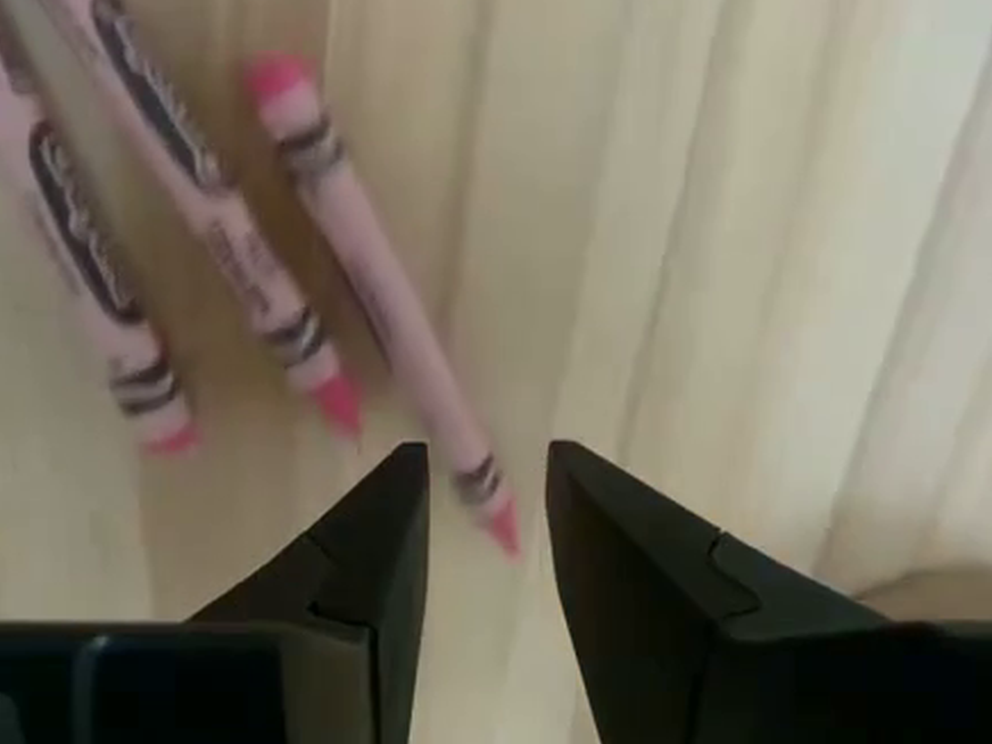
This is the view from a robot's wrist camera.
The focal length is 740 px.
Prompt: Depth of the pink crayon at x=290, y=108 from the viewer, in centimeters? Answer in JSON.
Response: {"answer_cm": 10.2}

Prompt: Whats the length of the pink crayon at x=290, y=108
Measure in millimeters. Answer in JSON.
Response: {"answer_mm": 94}

